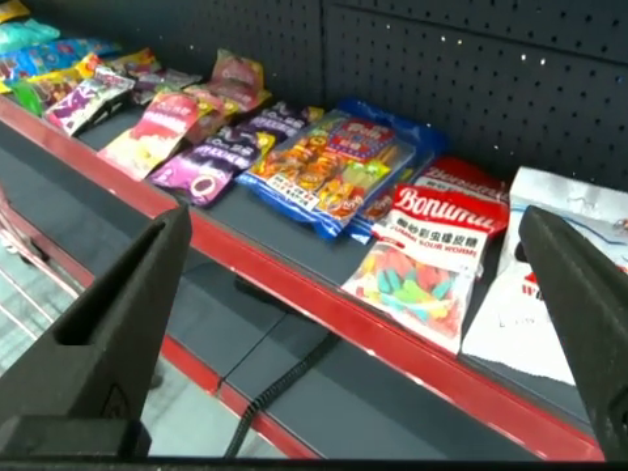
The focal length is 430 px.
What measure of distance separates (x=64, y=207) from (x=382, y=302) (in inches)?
41.83

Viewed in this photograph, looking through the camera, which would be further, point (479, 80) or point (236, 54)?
point (236, 54)

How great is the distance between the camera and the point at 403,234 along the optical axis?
44.4cm

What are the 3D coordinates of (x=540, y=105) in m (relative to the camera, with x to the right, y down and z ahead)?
(0.265, -0.151, 0.497)

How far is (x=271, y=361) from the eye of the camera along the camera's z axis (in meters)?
0.846

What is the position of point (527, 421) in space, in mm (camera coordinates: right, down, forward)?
(180, 156, 359)

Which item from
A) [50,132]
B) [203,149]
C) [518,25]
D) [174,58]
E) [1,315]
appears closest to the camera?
[518,25]

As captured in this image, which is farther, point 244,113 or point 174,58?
point 174,58

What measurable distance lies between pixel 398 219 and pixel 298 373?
0.472 m

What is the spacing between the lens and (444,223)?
0.440 metres

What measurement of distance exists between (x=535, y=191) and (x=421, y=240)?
0.135 m

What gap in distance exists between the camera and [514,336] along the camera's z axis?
0.375 metres

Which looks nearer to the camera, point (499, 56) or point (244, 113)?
point (499, 56)

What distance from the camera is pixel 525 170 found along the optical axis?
0.454 meters

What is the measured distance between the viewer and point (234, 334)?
2.916 feet

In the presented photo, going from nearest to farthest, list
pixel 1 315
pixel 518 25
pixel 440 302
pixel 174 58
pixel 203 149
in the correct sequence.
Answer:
pixel 440 302 < pixel 518 25 < pixel 203 149 < pixel 174 58 < pixel 1 315

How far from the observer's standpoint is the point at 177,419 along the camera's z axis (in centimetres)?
88.4

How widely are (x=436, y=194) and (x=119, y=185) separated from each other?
17.22 inches

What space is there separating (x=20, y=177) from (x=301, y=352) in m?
0.997

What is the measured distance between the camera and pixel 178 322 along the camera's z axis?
91.8cm

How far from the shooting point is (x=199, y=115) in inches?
25.15

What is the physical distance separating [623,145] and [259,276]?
0.431 metres

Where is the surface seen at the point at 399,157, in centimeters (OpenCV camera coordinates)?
(11.0, -9.8, 54.5)
